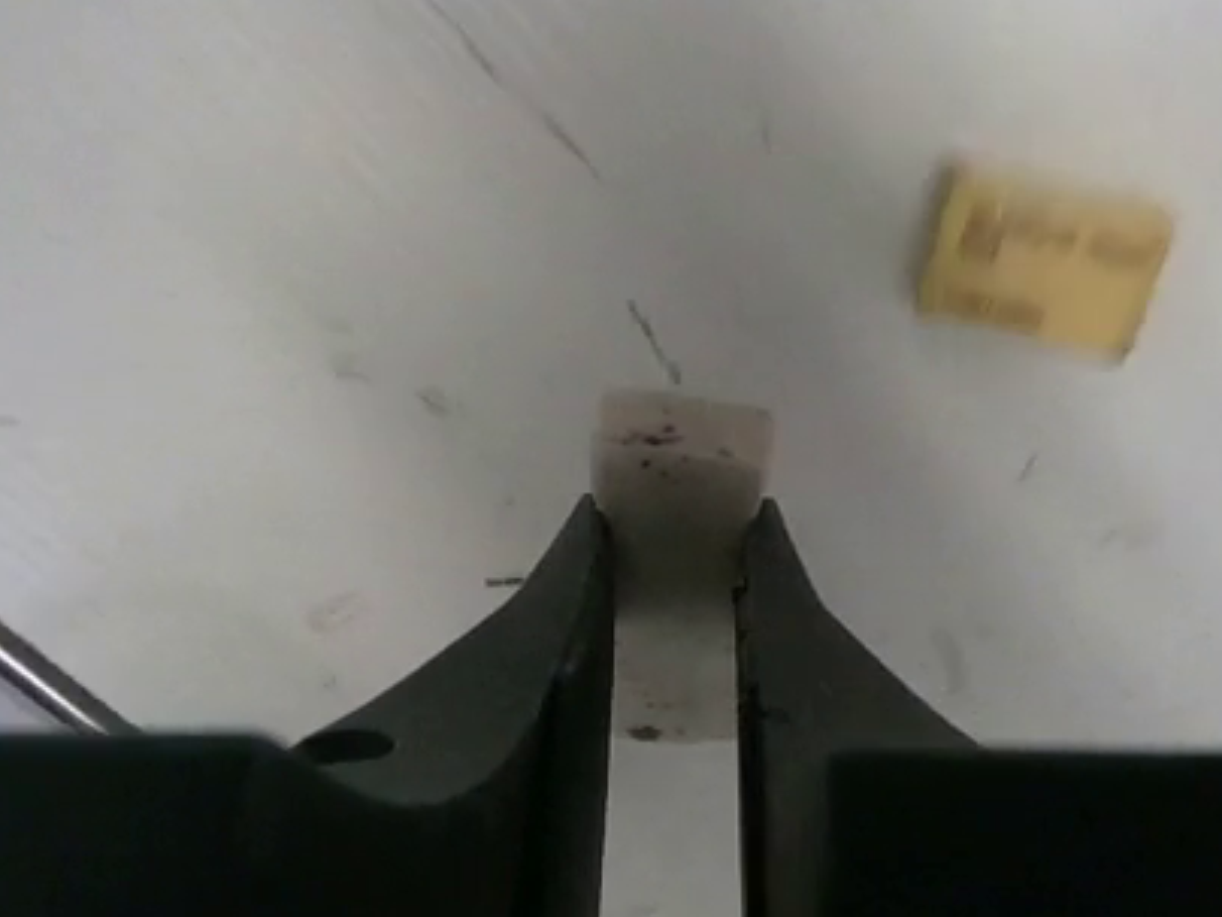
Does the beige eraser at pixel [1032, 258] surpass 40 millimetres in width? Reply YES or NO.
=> NO
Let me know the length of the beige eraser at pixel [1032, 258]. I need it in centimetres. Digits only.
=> 3.3
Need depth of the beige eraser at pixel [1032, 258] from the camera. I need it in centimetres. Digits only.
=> 17.6
